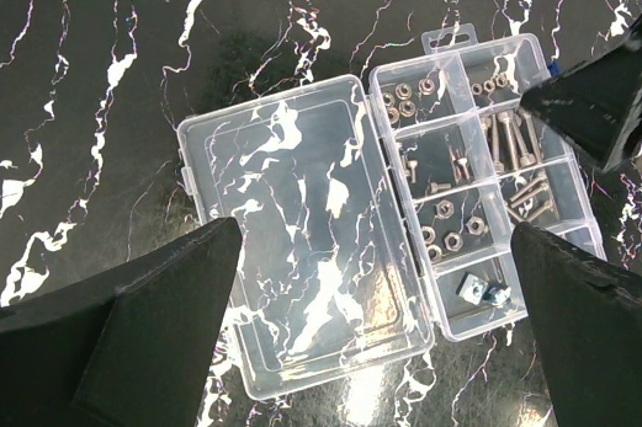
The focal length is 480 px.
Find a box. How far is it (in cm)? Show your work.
Position in the image: (335, 297)
Edge pixels: (346, 76), (433, 343)
Size in the image = sqrt((433 - 346)**2 + (343 - 76)**2) = 281 px
True size ~ 21.1 cm
Depth = focal length * true size / size in the image = 480 * 21.1 / 281 = 36.0 cm
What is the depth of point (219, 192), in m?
0.35
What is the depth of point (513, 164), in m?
0.38
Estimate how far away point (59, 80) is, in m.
0.34
